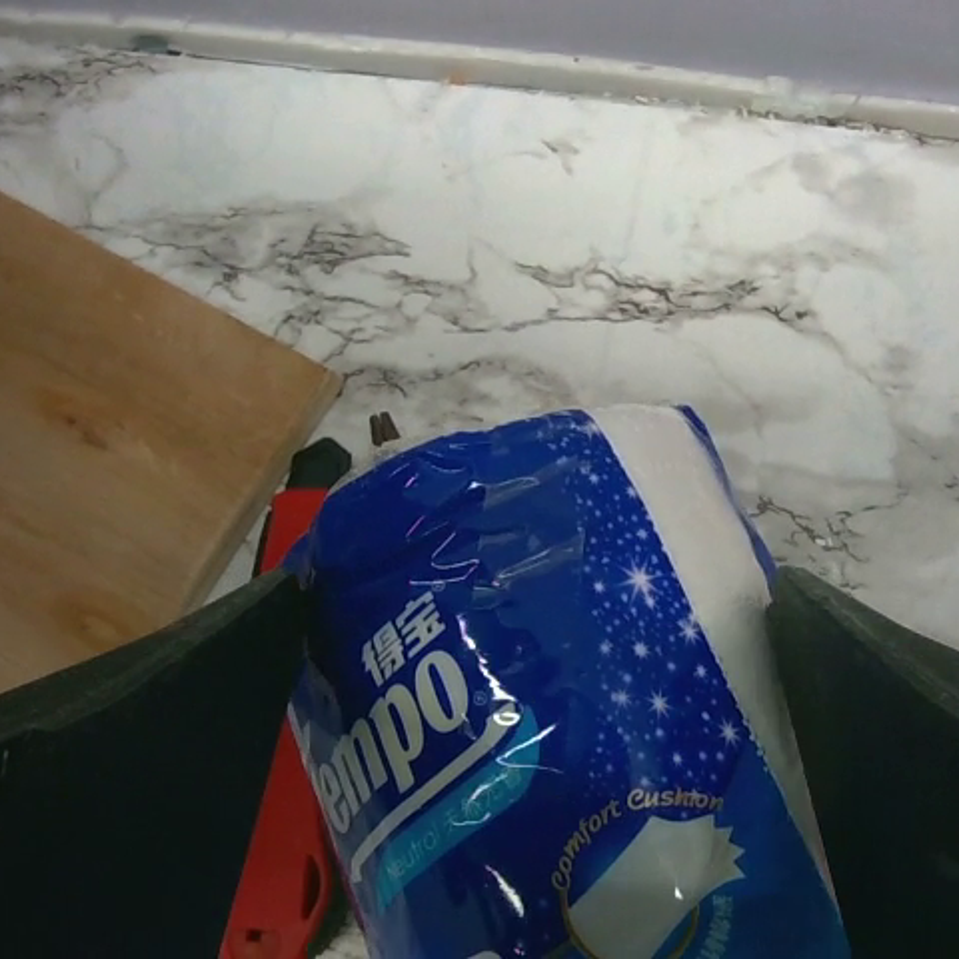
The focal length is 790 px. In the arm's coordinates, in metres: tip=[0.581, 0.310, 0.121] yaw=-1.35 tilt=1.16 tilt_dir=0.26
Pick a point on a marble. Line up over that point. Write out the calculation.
Marble: pixel (934, 344)
Where the gripper would land: (536, 587)
Offset right in the image ~ 0.117 m
Offset up in the image ~ 0.092 m
Image right, in the arm's axes = (cos(yaw), sin(yaw)) = (cos(-1.35), sin(-1.35)) = (0.219, -0.976)
Image up, in the arm's axes = (-sin(yaw), cos(yaw)) = (0.976, 0.219)
Move = offset right * image right + offset up * image up = 0.117 * (0.219, -0.976) + 0.092 * (0.976, 0.219) = (0.115, -0.094) m
Target = tip + move = (0.581, 0.310) + (0.115, -0.094) = (0.696, 0.216) m
Distance to move = sqrt(0.115**2 + (-0.094)**2) = 0.149 m
Lined up before moving (within 0.02 m)? 0.149 >= 0.02, so no
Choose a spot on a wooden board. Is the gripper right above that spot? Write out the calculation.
Wooden board: pixel (112, 424)
Where the gripper would land: (536, 587)
Offset right in the image ~ -0.156 m
Offset up in the image ~ 0.072 m
Image right, in the arm's axes = (cos(yaw), sin(yaw)) = (cos(-1.35), sin(-1.35)) = (0.219, -0.976)
Image up, in the arm's axes = (-sin(yaw), cos(yaw)) = (0.976, 0.219)
Move = offset right * image right + offset up * image up = -0.156 * (0.219, -0.976) + 0.072 * (0.976, 0.219) = (0.036, 0.168) m
Target = tip + move = (0.581, 0.310) + (0.036, 0.168) = (0.617, 0.478) m
Distance to move = sqrt(0.036**2 + 0.168**2) = 0.172 m
Lined up (within 0.02 m)? 0.172 >= 0.02, so no
